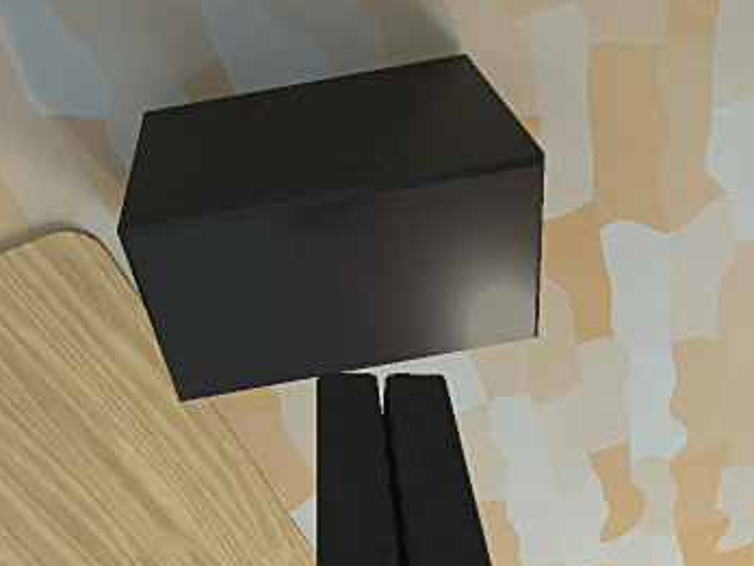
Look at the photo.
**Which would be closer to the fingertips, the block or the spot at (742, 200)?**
The block, it's closer.

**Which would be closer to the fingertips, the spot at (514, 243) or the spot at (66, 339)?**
The spot at (514, 243), it's closer.

